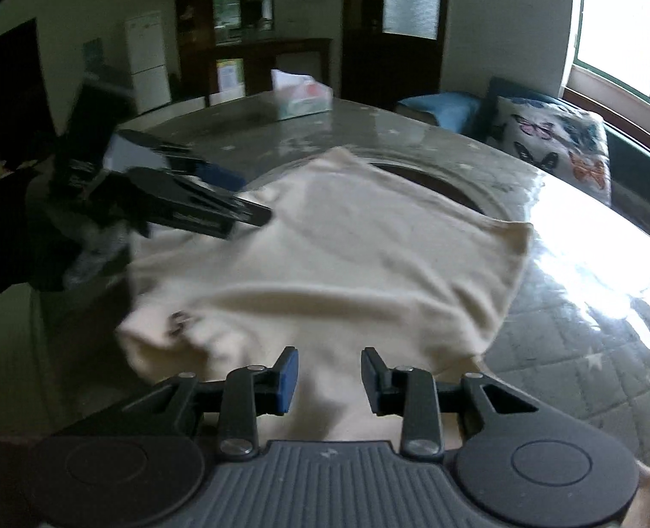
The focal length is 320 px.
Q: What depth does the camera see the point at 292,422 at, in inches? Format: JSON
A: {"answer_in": 6.3}
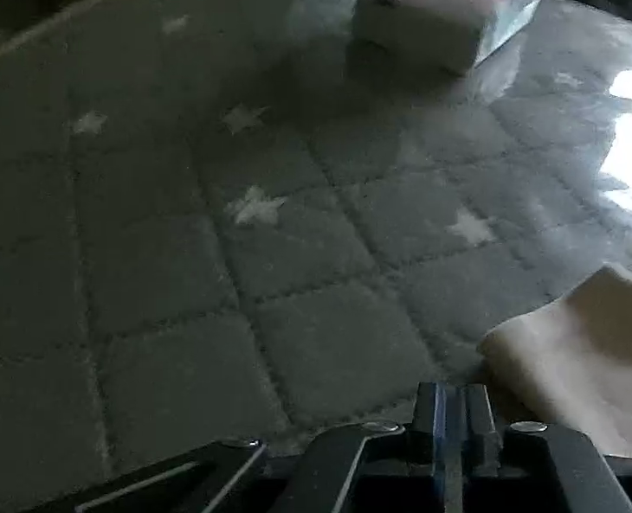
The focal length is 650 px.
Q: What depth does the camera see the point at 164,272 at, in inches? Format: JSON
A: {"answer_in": 9.3}
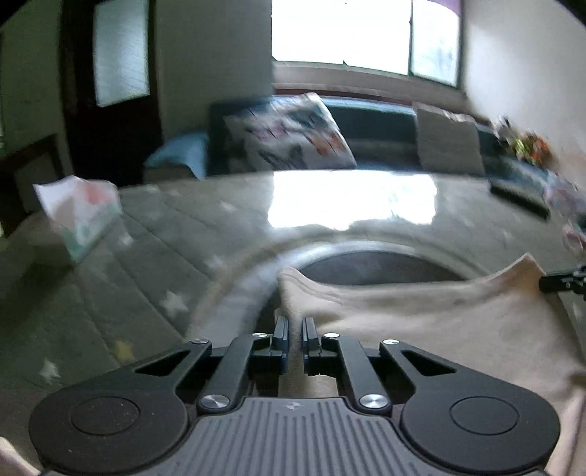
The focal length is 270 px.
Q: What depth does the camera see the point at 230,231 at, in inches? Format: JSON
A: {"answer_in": 11.9}
